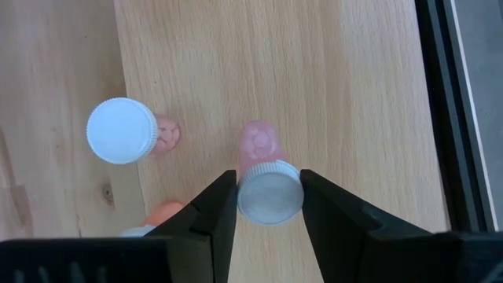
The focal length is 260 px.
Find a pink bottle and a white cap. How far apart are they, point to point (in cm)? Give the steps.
Pink bottle: at (271, 191), depth: about 9.8 cm
White cap: at (122, 134), depth: about 10.1 cm
Offset in the image plane: about 6.2 cm
Depth offset = 10.1 - 9.8 = 0.3 cm
Straight-line distance = sqrt(offset in the image plane^2 + depth offset^2) = sqrt(6.2^2 + 0.3^2) = 6.2 cm
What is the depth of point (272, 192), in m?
0.10
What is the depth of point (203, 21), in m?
0.16
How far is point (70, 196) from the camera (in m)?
0.20
